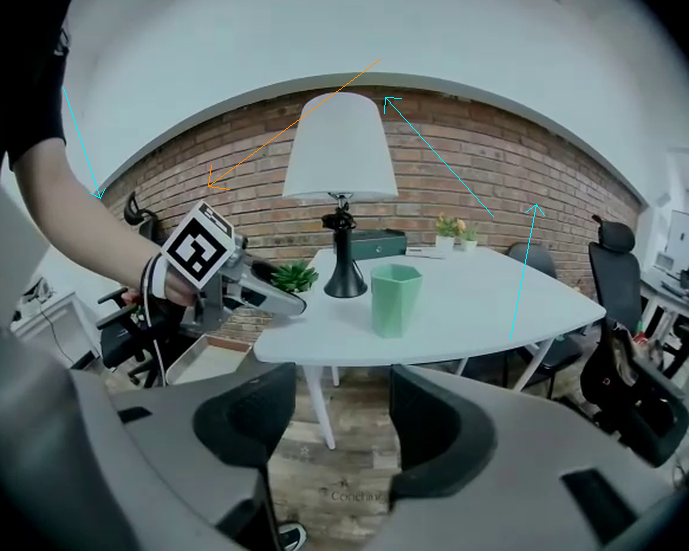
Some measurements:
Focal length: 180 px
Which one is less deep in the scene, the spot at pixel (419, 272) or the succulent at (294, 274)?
the spot at pixel (419, 272)
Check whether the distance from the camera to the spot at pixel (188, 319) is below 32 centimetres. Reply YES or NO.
YES
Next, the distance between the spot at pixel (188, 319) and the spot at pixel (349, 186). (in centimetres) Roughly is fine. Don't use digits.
thirty centimetres
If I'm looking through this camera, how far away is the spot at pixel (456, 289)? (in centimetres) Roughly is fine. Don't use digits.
thirty-eight centimetres
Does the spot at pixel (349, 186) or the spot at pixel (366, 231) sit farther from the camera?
the spot at pixel (366, 231)
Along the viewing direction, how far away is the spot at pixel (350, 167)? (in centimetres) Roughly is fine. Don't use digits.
twenty-three centimetres
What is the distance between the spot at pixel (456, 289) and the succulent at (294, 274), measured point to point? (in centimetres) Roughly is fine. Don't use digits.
thirty-five centimetres
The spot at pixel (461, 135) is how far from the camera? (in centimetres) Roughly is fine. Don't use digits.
fifty-eight centimetres
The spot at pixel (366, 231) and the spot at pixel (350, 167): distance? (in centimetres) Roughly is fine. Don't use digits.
fifty-five centimetres
